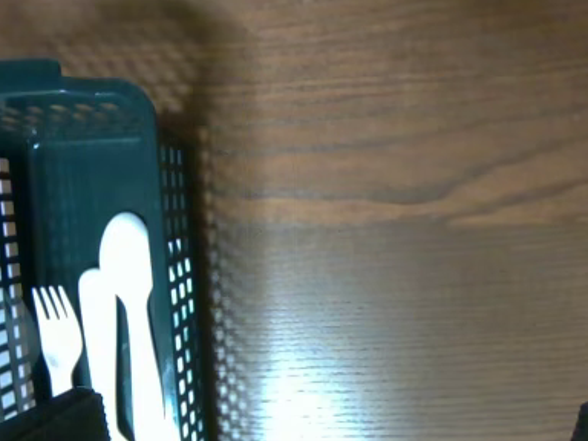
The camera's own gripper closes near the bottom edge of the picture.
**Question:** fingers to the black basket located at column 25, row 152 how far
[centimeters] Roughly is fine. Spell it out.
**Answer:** Twenty-nine centimetres.

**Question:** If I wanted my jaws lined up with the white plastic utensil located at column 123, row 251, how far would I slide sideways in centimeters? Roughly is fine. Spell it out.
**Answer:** Left by thirteen centimetres.

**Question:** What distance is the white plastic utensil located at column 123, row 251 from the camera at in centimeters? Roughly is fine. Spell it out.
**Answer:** Thirty centimetres.

